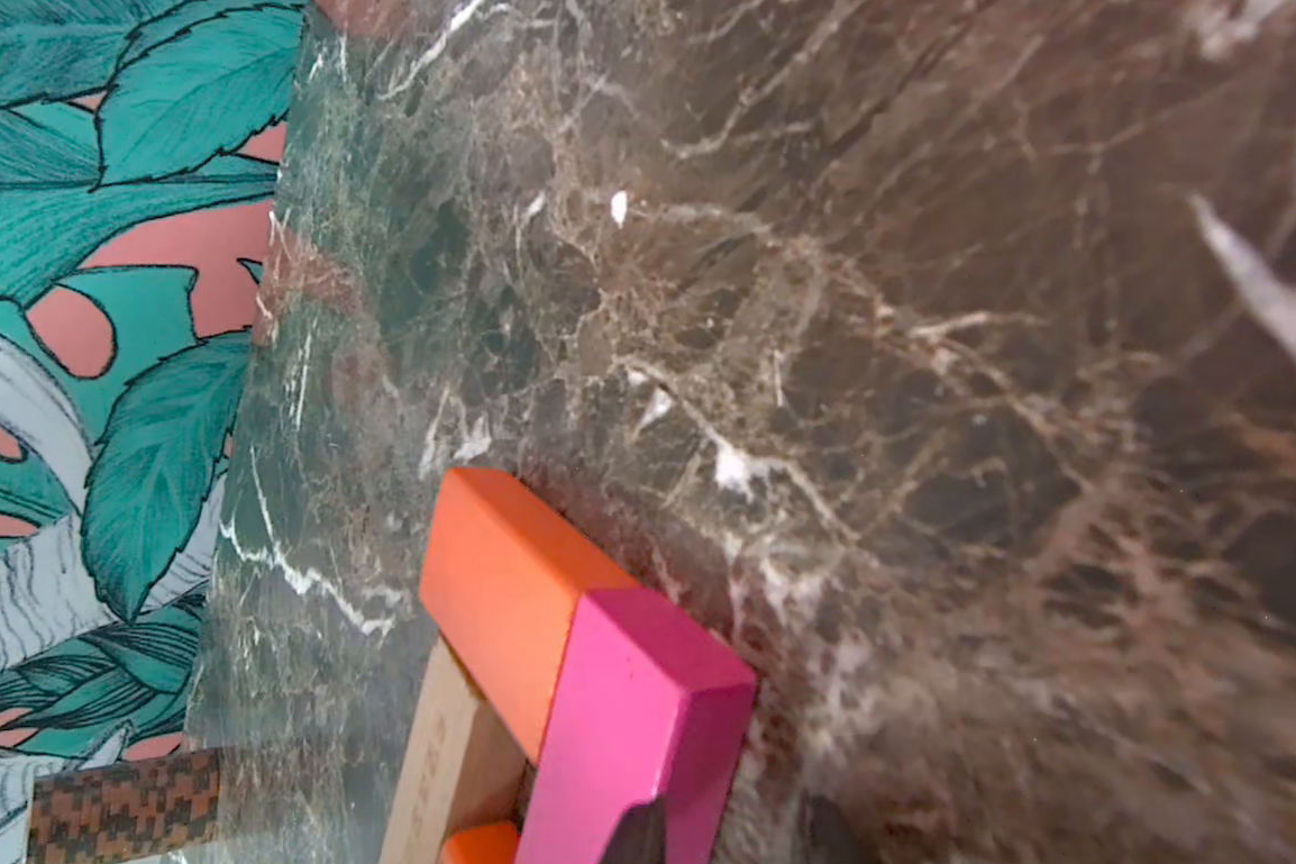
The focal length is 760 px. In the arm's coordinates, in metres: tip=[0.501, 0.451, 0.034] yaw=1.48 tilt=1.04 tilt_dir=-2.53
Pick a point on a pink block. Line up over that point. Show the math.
Pink block: pixel (654, 701)
Where the gripper would land: (785, 820)
Gap right in the image ≈ -0.009 m
Gap up in the image ≈ 0.014 m
Image right, in the arm's axes = (cos(yaw), sin(yaw)) = (cos(1.48), sin(1.48)) = (0.091, 0.996)
Image up, in the arm's axes = (-sin(yaw), cos(yaw)) = (-0.996, 0.091)
Move = gap right * image right + gap up * image up = -0.009 * (0.091, 0.996) + 0.014 * (-0.996, 0.091) = (-0.015, -0.008) m
Goal = tip + move = (0.501, 0.451) + (-0.015, -0.008) = (0.486, 0.443) m
Length of the move = sqrt((-0.015)^2 + (-0.008)^2) = 0.017 m
Lined up before moving (within 0.02 m)? 0.017 < 0.02, so yes
